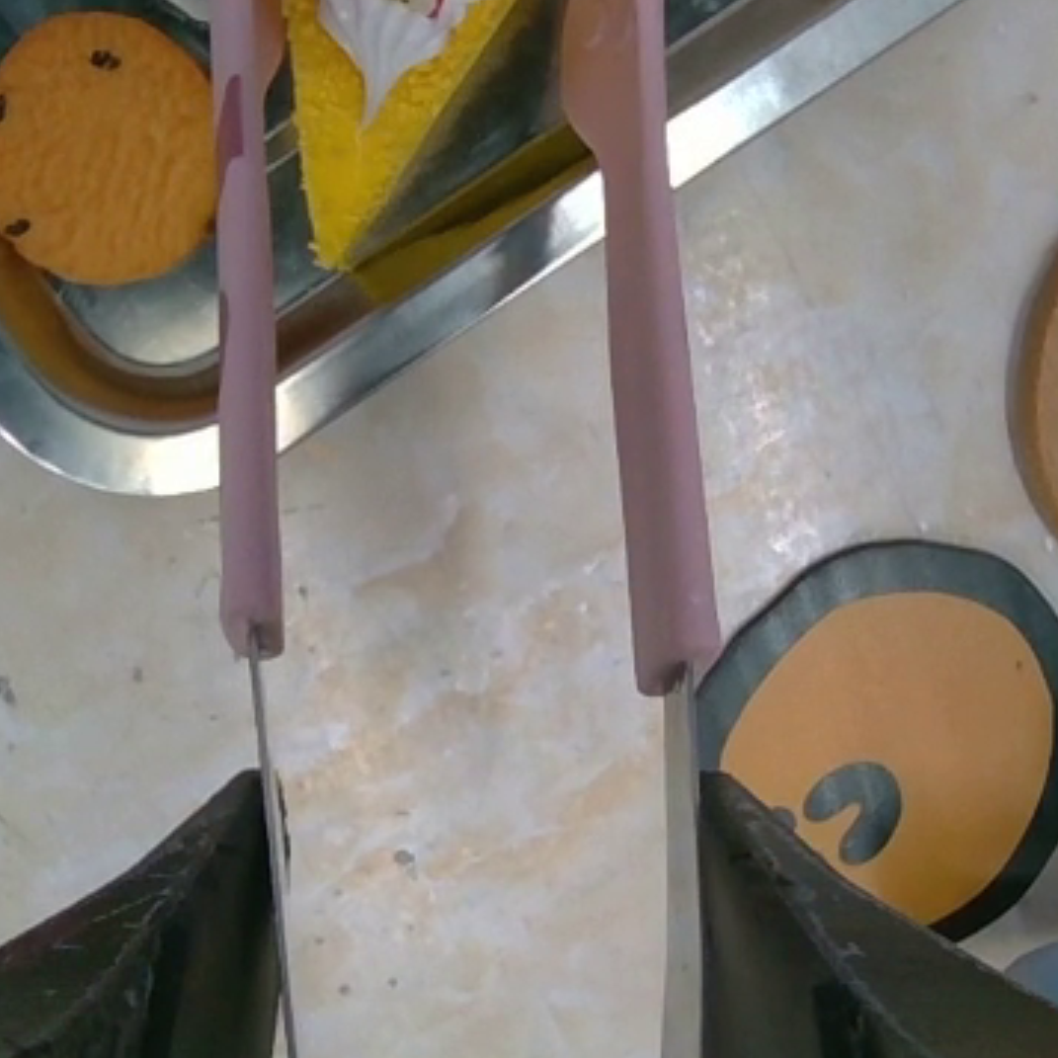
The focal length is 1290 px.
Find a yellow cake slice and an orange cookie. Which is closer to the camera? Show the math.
Yellow cake slice: pixel (413, 34), depth ≈ 18.8 cm
Orange cookie: pixel (96, 146), depth ≈ 21.1 cm
Comparison: 18.8 < 21.1
Answer: yellow cake slice
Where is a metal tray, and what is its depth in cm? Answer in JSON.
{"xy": [131, 448], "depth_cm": 22.1}
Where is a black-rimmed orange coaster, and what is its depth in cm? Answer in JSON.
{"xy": [896, 730], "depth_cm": 25.3}
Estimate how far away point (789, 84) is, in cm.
21.0
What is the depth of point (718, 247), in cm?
22.8
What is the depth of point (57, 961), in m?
0.090
